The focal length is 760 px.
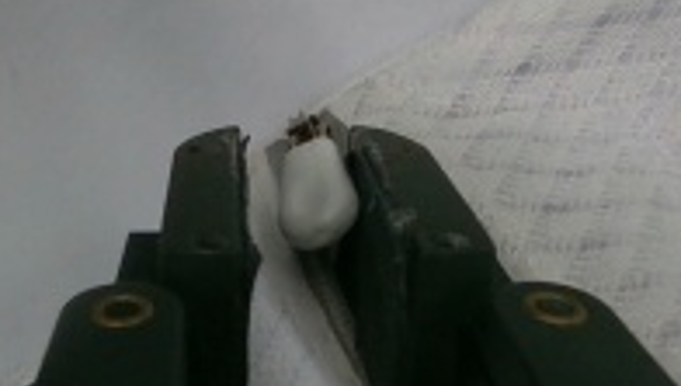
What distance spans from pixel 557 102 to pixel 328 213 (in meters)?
0.043

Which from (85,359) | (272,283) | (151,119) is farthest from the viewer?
(151,119)

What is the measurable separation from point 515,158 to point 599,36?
0.075 feet

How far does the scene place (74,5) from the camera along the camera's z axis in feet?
0.462

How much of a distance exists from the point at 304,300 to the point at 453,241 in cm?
3.6

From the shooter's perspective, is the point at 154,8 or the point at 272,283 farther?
the point at 154,8

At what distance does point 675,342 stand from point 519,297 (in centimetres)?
4.0

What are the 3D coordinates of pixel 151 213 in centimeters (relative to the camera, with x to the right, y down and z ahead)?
(-3.1, 0.3, 12.0)

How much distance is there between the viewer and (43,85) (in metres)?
0.136

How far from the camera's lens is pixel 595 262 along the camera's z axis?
0.106 metres

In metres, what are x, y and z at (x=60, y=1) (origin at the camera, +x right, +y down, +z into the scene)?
(-0.055, -0.038, 0.142)

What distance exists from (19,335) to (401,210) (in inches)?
2.95

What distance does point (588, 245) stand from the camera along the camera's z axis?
10.7cm

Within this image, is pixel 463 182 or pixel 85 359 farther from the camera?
pixel 463 182

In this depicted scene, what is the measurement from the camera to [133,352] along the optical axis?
61 mm

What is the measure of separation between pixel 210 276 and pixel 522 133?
0.194ft

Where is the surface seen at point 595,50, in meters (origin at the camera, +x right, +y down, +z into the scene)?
(0.038, -0.021, 0.117)

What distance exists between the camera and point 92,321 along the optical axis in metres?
0.065

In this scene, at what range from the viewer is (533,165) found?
11.3cm

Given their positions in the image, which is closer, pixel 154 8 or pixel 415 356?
pixel 415 356

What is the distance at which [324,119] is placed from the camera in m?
0.115

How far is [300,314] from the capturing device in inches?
4.08

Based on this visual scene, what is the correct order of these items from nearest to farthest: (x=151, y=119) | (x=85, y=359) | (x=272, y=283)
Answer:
(x=85, y=359) < (x=272, y=283) < (x=151, y=119)
